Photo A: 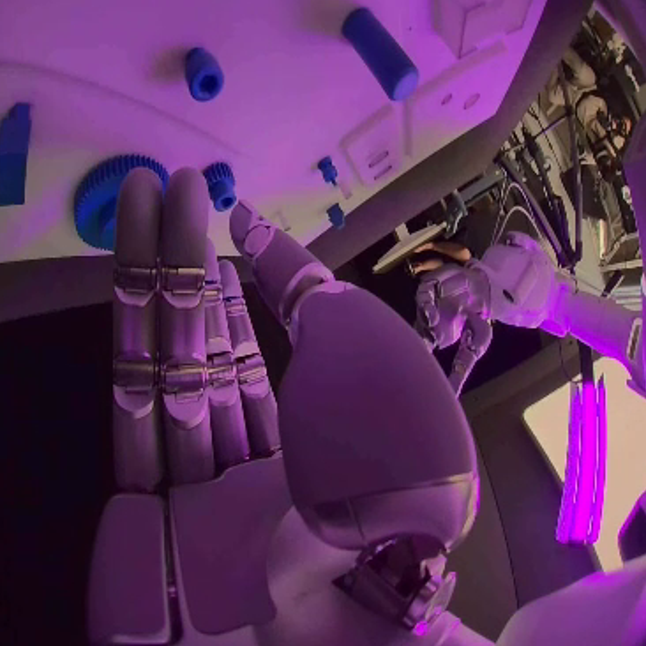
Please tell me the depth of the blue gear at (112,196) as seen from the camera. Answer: 3.3 inches
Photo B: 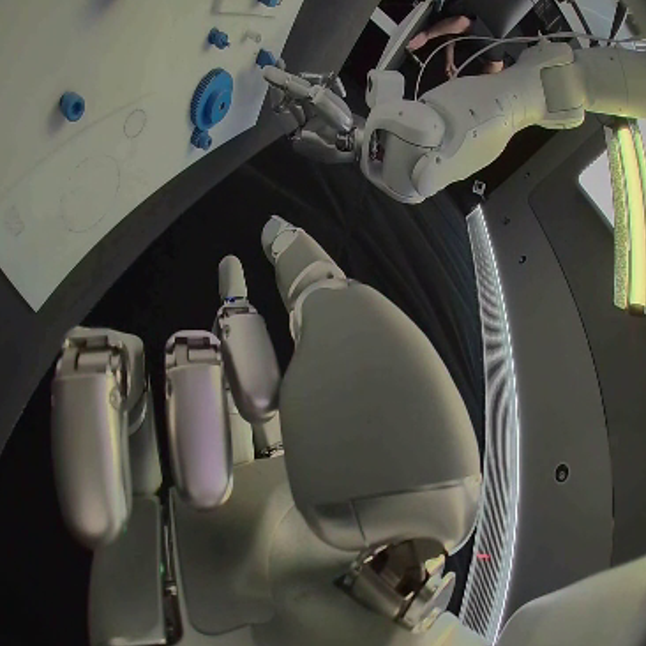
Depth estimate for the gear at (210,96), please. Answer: 7.4 inches
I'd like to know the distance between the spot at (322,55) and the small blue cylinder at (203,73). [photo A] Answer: 2.6 inches
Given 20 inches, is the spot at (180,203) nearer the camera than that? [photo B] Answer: yes
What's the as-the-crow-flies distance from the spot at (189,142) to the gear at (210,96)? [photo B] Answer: 2.3 inches
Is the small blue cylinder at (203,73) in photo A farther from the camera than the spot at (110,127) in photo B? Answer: no
